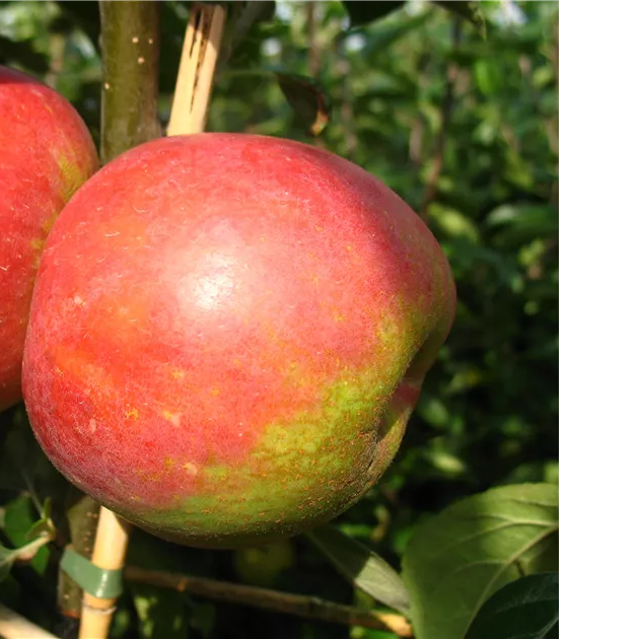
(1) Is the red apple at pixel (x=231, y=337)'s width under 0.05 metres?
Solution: No.
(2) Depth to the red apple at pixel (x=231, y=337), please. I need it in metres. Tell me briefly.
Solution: I'd say 0.236 metres.
